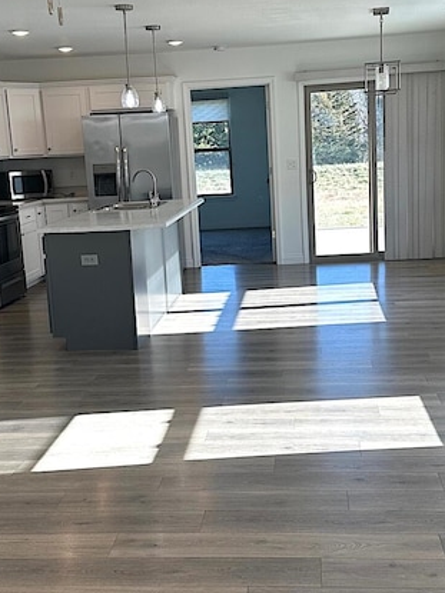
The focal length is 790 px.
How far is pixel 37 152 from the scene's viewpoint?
872 centimetres

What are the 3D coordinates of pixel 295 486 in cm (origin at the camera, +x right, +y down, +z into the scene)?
(31, 80, 331)

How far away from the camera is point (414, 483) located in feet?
10.7

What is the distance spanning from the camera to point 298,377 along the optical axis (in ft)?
15.7

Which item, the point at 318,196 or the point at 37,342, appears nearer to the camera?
the point at 37,342

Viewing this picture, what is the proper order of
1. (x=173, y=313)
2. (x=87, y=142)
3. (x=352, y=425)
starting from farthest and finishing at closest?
(x=87, y=142) > (x=173, y=313) > (x=352, y=425)

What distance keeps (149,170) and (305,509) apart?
5.84m

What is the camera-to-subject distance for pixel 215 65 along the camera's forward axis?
345 inches

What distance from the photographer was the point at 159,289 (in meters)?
6.67

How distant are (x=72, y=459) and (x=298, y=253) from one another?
5.71 meters

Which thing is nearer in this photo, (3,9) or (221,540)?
(221,540)

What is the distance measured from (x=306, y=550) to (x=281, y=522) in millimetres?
233

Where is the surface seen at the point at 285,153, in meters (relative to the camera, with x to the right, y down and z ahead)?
(0.70, -1.60, 8.81)

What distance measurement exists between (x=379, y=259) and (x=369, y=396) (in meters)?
4.79

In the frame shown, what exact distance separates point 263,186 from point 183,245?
3540 millimetres

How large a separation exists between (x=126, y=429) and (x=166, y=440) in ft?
0.96

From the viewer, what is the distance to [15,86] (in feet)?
27.5

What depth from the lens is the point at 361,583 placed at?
2.57 meters

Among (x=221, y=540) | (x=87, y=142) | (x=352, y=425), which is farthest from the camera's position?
(x=87, y=142)

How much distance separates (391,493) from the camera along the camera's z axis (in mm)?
3190

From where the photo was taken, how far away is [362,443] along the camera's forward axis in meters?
3.71

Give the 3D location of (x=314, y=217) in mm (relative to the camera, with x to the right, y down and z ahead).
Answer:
(1048, -899, 9021)

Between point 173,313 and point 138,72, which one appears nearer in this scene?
point 173,313
